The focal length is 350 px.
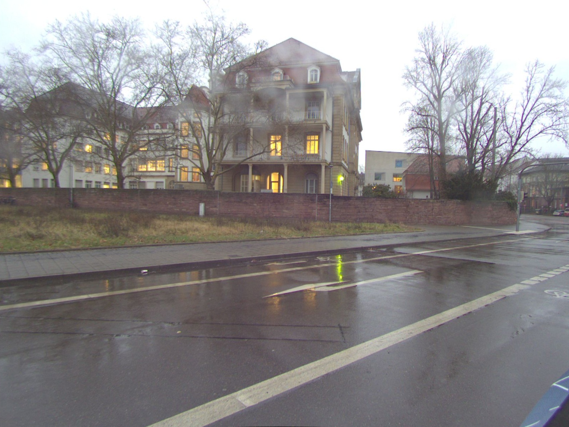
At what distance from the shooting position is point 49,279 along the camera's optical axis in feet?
23.1

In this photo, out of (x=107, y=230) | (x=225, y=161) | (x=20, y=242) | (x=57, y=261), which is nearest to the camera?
(x=57, y=261)

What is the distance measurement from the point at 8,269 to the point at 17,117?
130ft

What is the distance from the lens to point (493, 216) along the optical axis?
34.9 metres

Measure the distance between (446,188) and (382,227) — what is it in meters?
22.0

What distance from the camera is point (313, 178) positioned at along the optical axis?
43.9 m

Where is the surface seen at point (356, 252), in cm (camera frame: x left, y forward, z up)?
(-269, 1315, -138)

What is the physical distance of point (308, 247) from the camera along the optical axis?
12.6m

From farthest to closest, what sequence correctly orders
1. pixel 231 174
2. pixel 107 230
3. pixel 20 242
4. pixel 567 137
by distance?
pixel 231 174 → pixel 567 137 → pixel 107 230 → pixel 20 242

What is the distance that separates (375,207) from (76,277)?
26.4 m

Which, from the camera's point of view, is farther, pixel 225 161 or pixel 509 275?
pixel 225 161

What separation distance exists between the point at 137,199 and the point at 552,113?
129 ft

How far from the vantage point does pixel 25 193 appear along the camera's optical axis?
4383 cm

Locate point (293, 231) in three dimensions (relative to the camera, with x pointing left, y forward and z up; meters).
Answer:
(-0.41, 16.79, -0.83)

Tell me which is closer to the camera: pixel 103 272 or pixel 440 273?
pixel 103 272

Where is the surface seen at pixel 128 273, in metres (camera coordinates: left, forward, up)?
(3.52, 7.92, -1.29)

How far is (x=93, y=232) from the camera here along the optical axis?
12.1m

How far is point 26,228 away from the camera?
12.2 metres

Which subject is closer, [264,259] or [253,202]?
[264,259]

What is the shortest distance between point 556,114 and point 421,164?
84.2 ft

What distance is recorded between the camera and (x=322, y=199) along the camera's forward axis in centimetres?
3061

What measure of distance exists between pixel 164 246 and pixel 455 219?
28.7 meters

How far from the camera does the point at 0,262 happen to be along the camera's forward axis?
7814mm
